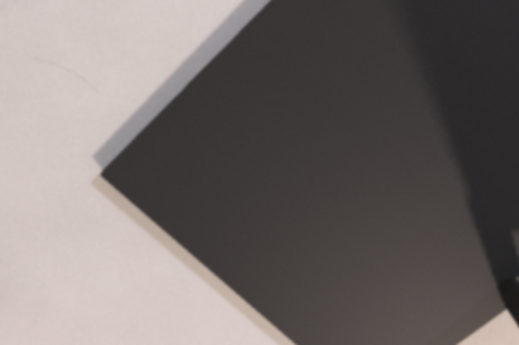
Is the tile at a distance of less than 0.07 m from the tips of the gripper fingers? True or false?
true
